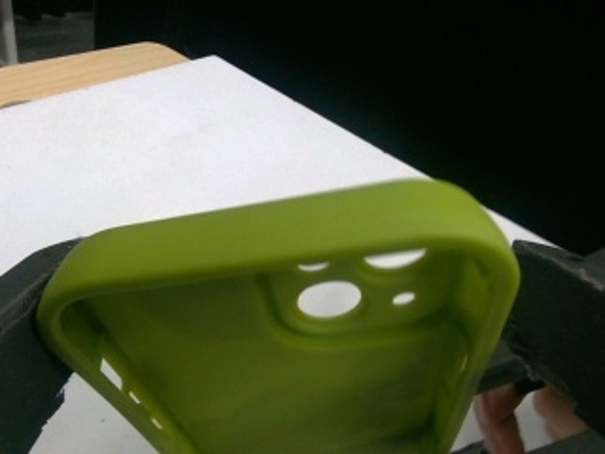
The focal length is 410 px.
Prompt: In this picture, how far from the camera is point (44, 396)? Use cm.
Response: 7 cm.

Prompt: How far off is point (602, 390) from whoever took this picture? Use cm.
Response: 7 cm.

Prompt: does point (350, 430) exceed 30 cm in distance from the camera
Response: No.

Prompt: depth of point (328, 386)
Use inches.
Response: 4 in.

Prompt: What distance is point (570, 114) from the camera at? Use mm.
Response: 671 mm.

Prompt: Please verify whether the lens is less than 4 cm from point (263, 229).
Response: No.

